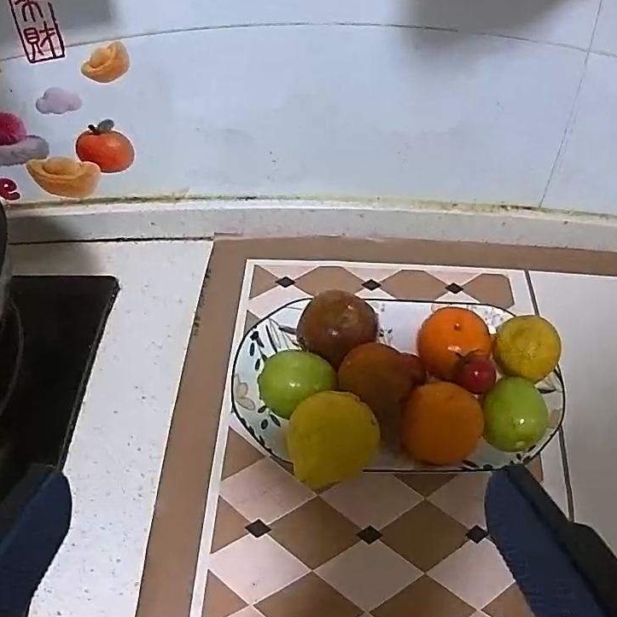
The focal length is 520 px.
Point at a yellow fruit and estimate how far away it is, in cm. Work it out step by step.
Pixel: (332, 438)
Endpoints: (286, 453), (376, 420)
Size in the image = √((376 − 286)² + (453 − 420)²) = 96 px
True size ≈ 6.3 cm
Distance from the camera = focal length × true size ÷ size in the image = 520 × 6.3 ÷ 96 = 34.1 cm
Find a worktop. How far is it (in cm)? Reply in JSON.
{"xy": [136, 421], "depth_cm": 43.4}
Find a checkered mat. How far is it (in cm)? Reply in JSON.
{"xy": [323, 591], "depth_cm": 33.8}
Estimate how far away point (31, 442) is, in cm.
41.7
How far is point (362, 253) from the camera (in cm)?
52.8
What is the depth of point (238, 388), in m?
0.414
